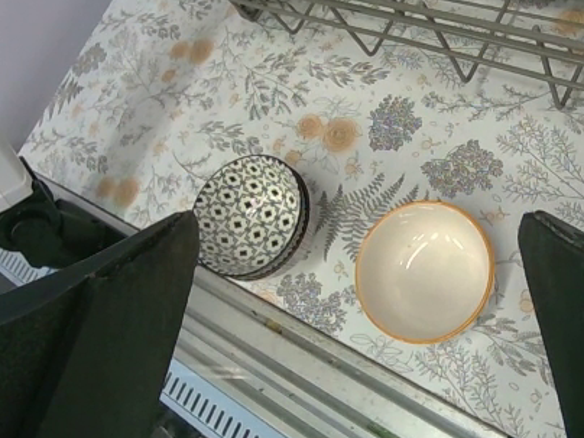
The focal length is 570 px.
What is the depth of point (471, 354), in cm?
45.0
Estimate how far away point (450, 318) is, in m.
0.449
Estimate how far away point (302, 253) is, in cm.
50.4
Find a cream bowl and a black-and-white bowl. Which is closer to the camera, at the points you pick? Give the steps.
Cream bowl: pixel (424, 265), depth ≈ 47.0 cm
Black-and-white bowl: pixel (250, 207), depth ≈ 51.8 cm
Depths: 47.0 < 51.8
Answer: cream bowl
